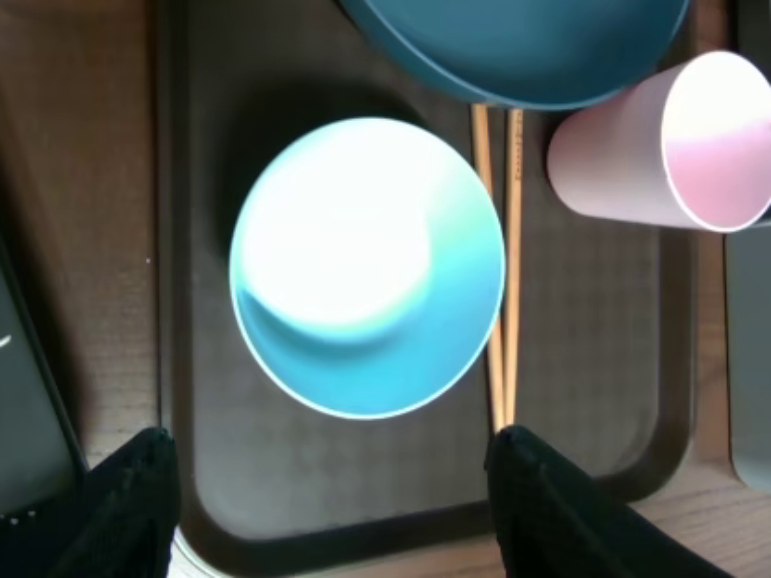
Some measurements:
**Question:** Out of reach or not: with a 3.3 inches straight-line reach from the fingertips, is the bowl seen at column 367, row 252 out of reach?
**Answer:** yes

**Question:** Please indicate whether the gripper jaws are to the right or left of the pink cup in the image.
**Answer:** left

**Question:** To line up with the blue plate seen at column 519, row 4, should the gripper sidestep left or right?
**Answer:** right

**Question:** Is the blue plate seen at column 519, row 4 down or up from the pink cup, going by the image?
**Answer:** up

